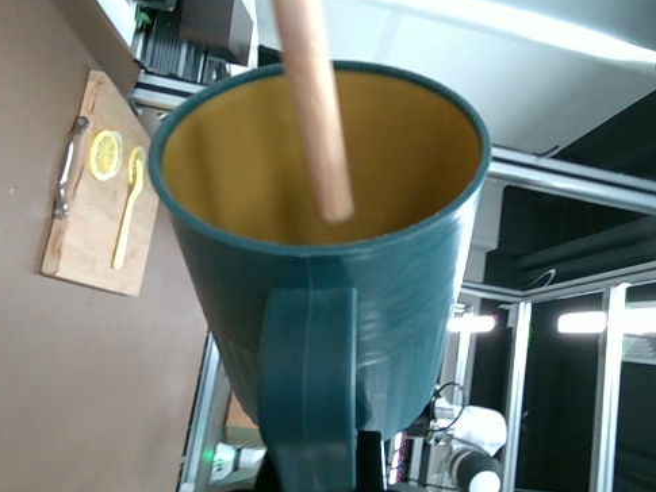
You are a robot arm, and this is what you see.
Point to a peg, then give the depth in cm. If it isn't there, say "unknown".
(307,73), 12.5 centimetres
